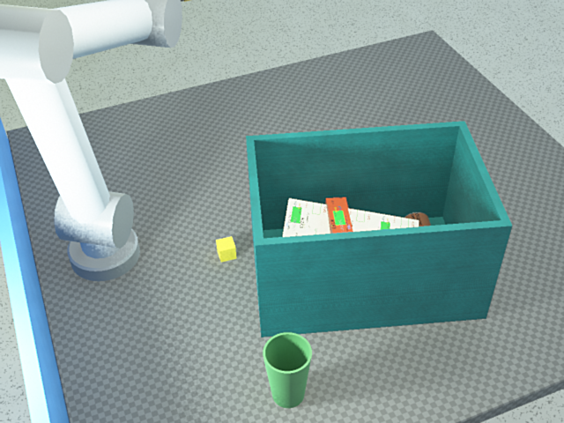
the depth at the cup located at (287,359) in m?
1.10

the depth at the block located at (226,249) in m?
1.31

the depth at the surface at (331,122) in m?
1.63

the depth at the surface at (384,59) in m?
1.81

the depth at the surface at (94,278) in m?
1.29

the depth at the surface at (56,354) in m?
1.18

